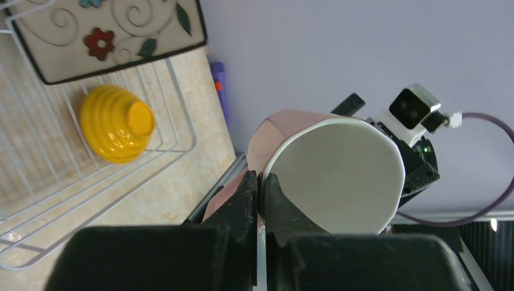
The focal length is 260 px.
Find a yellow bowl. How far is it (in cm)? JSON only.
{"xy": [116, 115], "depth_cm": 37.4}
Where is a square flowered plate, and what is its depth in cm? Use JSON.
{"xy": [88, 37], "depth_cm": 31.5}
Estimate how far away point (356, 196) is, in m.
0.168
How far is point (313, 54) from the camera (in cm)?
76.6
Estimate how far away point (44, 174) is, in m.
0.332
